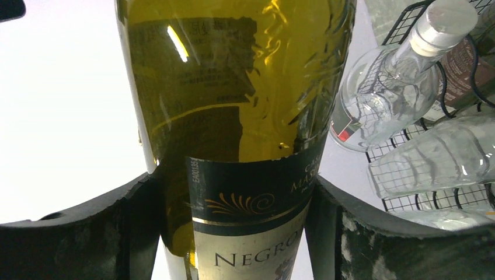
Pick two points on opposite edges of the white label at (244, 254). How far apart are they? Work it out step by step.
Physical span: about 4.6 cm
Edge pixels: (197, 266), (299, 241)
Apparent span = sqrt((299 - 197)^2 + (266 - 241)^2) = 105 px
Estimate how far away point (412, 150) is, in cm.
28.7
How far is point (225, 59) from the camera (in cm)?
6.6
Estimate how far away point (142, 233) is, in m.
0.100
